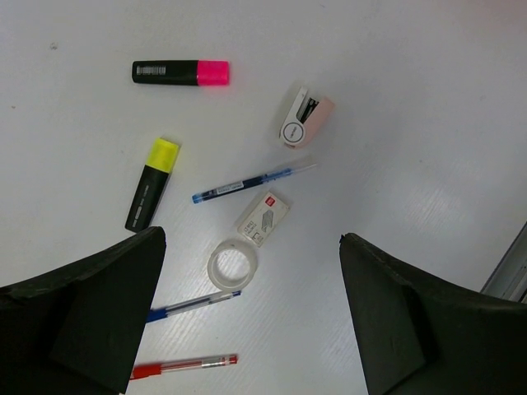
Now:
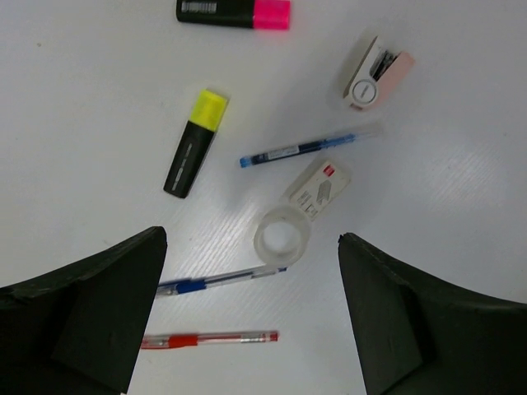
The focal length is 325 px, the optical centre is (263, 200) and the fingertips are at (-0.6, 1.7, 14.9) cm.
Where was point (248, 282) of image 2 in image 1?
[206, 307]
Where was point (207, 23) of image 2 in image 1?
[158, 83]
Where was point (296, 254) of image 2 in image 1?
[246, 278]
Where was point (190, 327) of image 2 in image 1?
[153, 356]
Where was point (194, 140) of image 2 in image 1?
[151, 181]
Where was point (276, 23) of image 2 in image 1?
[217, 80]
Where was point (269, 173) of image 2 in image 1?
[219, 207]
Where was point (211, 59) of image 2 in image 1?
[164, 112]
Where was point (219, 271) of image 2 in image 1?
[179, 300]
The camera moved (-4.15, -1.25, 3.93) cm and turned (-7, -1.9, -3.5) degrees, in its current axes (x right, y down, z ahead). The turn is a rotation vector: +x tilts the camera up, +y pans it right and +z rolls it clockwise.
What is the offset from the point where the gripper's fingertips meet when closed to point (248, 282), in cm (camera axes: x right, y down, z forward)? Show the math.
In image 1: (206, 307)
Lens distortion: small
With the camera's turn undone = (206, 307) rotated by (7, 1.9, 3.5) degrees = (214, 261)
Disparity in x = 214 - 248 = -34 px
Pixels from centre = 214 - 263 = -49 px
Depth = (focal length × move right - pixels from centre × move ahead) / disparity = (325 × (-4.15) - (-49) × 3.93) / (-34) = (-1348.75 - (-192.57)) / (-34) = -1156.18 / (-34) = 34.0 cm
Right of the camera = (x - centre x) × depth / focal length = (248 - 263) × 34.0 / 325 = -1.6 cm
Down from the camera = (y - centre y) × depth / focal length = (282 - 200) × 34.0 / 325 = 8.6 cm
Offset = (right, down, depth) - fingertips = (-1.6, 8.6, 34.0) - (-0.6, 1.7, 14.9) = (-1.0, 6.9, 19.1) cm
Would closing now pinch that exact spot? no
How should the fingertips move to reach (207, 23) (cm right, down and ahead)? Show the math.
In image 1: (158, 83)
Lens distortion: small
With the camera's turn undone = (158, 83) rotated by (7, 1.9, 3.5) degrees = (173, 31)
Disparity in x = 173 - 207 = -34 px
Pixels from centre = 173 - 263 = -90 px
Depth = (focal length × move right - pixels from centre × move ahead) / disparity = (325 × (-4.15) - (-90) × 3.93) / (-34) = (-1348.75 - (-353.7)) / (-34) = -995.05 / (-34) = 29.3 cm
Right of the camera ≈ -5.1 cm
Down from the camera ≈ -16.2 cm
Offset = (right, down, depth) - fingertips = (-5.1, -16.2, 29.3) - (-0.6, 1.7, 14.9) = (-4.5, -17.9, 14.4) cm
Would closing now pinch that exact spot? no
